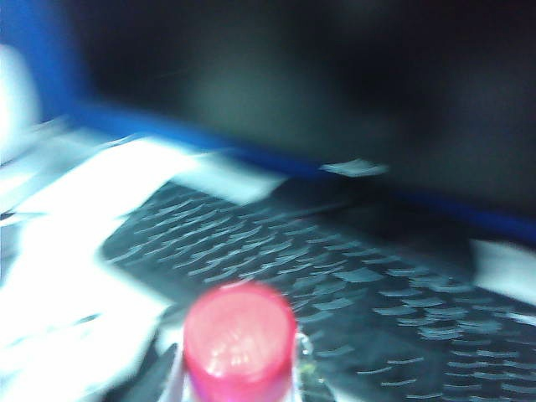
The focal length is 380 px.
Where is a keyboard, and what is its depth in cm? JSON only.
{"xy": [399, 331], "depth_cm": 31.9}
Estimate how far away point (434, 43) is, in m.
0.233
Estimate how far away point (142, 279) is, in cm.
38.1
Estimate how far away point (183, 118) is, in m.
0.390
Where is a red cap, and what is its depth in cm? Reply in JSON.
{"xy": [240, 324], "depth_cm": 10.0}
